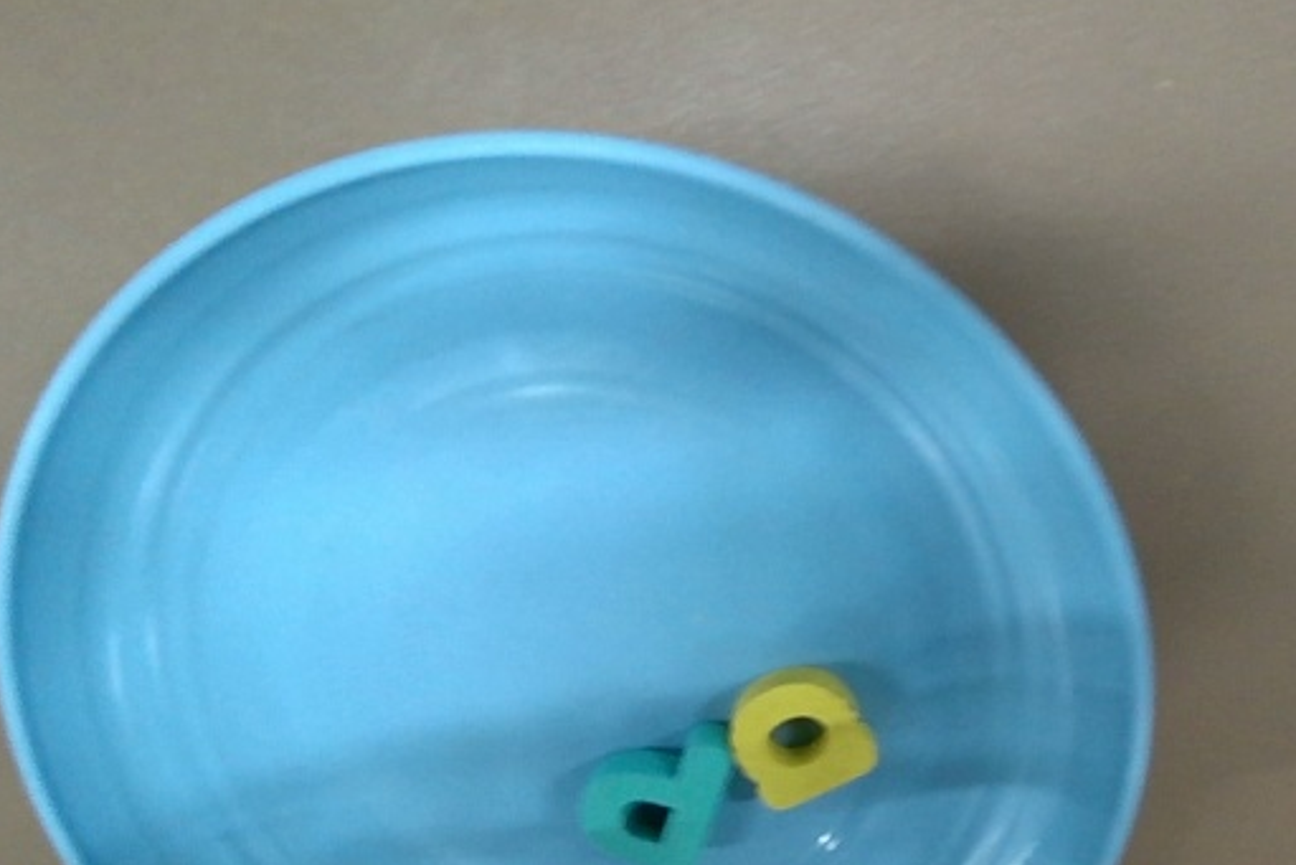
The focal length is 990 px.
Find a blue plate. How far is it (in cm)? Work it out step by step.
Position in the image: (242, 442)
Opposite edges: (33, 414), (1117, 864)
Size in pixels = sqrt((1117 - 33)^2 + (864 - 414)^2) = 1174 px
Real size ≈ 19.4 cm
Depth = focal length * real size / size in pixels = 990 * 19.4 / 1174 = 16.4 cm
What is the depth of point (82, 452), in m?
0.16
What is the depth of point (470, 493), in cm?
17.6
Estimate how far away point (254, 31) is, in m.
0.15
